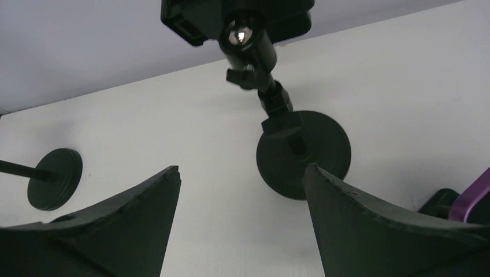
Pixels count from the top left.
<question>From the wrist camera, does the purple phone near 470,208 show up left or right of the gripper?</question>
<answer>From what I can see, right.</answer>
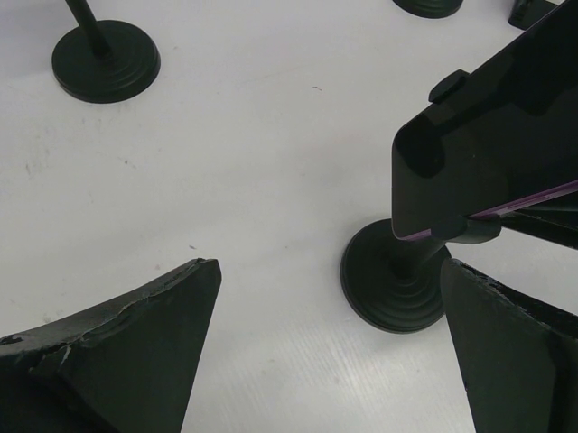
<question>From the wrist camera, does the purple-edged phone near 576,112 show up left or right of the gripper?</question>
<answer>From what I can see, right.</answer>
